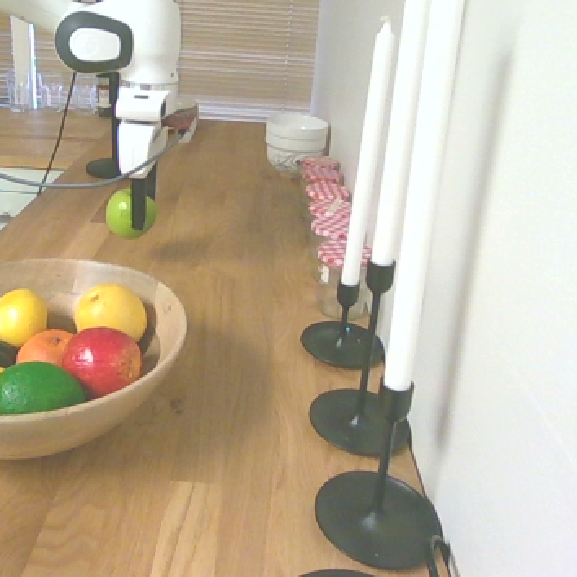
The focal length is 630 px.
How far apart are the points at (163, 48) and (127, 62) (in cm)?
5.4
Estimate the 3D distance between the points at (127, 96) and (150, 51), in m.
0.07
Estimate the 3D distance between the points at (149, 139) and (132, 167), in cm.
4.5
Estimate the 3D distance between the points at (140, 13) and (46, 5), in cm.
18.3
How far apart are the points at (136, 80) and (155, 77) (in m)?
0.03
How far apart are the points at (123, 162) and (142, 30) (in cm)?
18.5
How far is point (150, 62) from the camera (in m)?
0.89
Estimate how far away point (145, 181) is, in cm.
93.8
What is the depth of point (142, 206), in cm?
95.6
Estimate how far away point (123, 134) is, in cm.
87.1
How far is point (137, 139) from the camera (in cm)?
87.0
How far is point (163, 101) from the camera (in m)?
0.89
